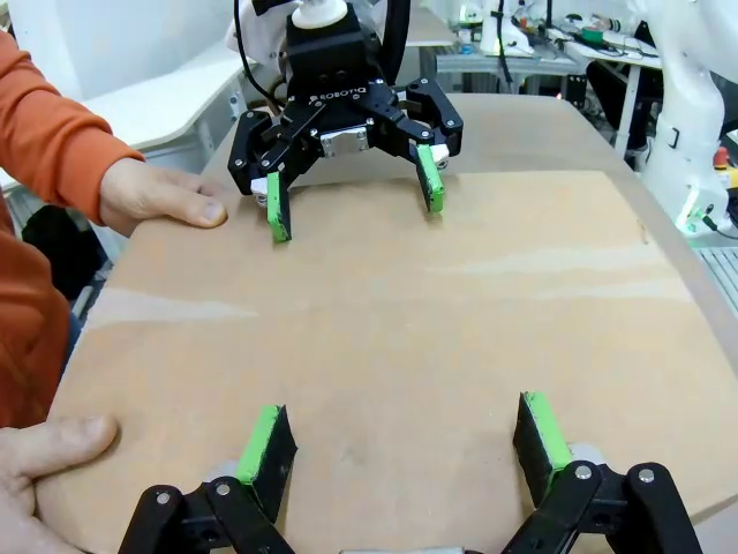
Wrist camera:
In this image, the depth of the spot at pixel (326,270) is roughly 222 millimetres.
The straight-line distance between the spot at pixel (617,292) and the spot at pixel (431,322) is 104 millimetres.
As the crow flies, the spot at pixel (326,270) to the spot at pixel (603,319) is 142 millimetres.
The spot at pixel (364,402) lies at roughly 153 millimetres from the camera.
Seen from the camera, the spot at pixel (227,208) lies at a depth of 279 millimetres.
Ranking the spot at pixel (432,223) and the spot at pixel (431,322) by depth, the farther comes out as the spot at pixel (432,223).
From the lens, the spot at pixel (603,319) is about 172 millimetres away.
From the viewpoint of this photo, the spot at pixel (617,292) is 192 millimetres away.
